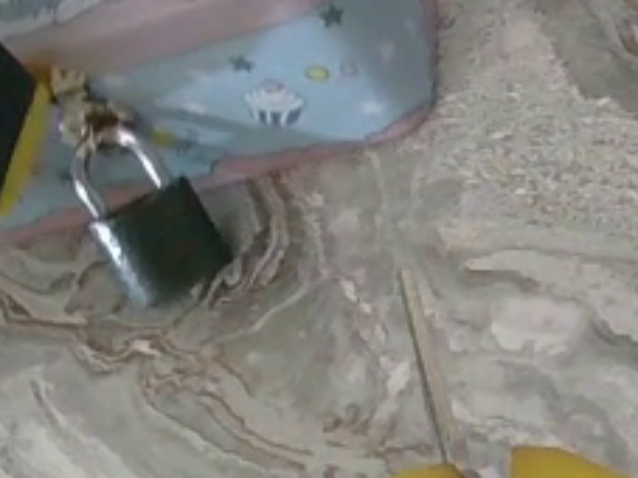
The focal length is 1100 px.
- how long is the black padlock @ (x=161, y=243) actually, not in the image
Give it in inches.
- 1.8 in
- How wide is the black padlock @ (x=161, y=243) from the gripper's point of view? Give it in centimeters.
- 2.7 cm
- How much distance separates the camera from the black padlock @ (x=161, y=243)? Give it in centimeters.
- 28.8 cm
